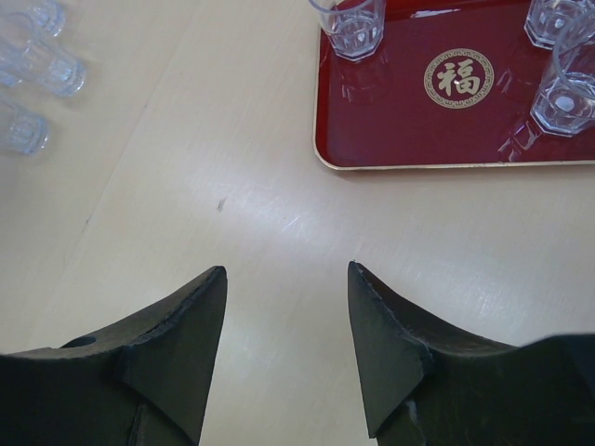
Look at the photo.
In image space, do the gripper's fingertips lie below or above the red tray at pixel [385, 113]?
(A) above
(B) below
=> B
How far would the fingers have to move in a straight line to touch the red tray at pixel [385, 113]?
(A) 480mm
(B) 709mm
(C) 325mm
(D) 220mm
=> D
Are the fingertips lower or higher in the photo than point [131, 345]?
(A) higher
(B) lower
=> A
